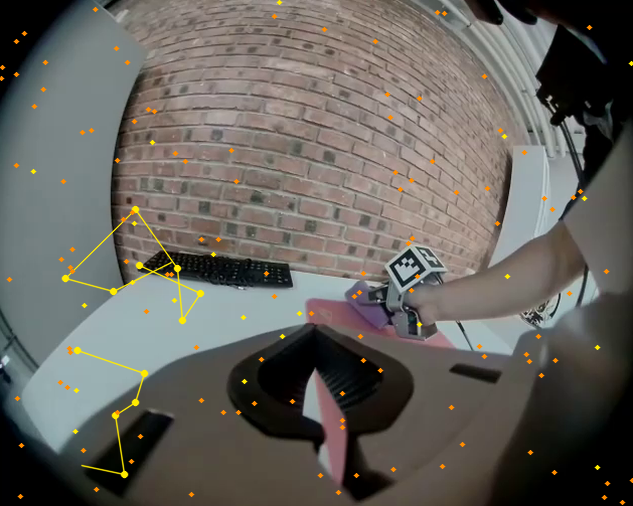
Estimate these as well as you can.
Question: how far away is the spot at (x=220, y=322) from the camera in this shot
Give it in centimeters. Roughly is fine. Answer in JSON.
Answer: {"result_cm": 25}

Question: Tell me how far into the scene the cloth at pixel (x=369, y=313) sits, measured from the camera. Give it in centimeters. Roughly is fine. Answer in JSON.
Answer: {"result_cm": 33}

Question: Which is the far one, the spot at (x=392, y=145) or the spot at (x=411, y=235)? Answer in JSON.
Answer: {"result": "spot at (x=411, y=235)"}

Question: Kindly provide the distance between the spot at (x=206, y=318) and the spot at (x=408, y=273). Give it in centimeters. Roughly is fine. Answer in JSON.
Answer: {"result_cm": 38}

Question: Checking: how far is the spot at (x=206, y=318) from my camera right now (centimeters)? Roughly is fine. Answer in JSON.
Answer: {"result_cm": 25}

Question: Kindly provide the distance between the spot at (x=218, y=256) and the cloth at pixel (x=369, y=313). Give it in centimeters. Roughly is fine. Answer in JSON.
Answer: {"result_cm": 51}

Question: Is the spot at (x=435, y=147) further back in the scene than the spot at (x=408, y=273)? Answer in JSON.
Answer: {"result": true}

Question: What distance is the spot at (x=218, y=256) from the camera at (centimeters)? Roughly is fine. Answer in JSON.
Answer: {"result_cm": 48}

